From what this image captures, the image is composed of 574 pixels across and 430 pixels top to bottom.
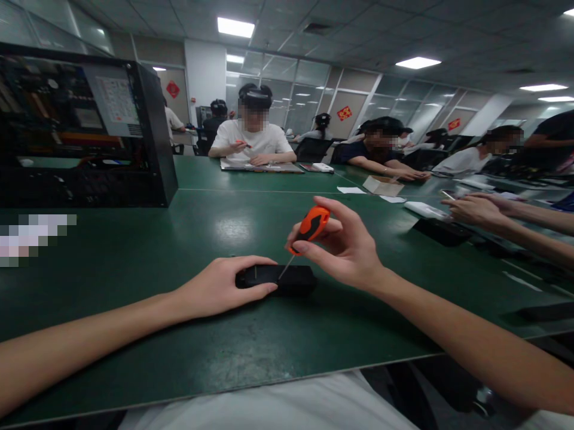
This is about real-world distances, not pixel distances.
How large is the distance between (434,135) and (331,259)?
390.1 cm

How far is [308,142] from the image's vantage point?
2664mm

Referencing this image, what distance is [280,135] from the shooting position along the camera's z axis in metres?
1.211

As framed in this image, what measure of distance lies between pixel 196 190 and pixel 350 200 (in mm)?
544

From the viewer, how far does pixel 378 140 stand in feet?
4.557

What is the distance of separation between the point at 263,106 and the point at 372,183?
0.779m

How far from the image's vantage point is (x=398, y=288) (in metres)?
0.242

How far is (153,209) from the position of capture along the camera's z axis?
453 mm

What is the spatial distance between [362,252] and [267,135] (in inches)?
49.32

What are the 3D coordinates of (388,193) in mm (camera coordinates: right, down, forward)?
(413, -119, 857)

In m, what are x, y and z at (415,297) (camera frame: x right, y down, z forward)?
(0.145, 0.126, 0.240)

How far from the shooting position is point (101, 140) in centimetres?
42.3

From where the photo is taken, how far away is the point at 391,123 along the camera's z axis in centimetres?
134.3

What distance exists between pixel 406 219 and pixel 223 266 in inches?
25.08

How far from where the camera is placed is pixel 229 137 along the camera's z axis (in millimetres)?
1128

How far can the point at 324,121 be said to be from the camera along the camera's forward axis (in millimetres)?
2424

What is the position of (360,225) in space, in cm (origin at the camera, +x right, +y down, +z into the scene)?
(7.0, 1.4, 19.8)

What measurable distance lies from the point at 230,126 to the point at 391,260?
4.009ft
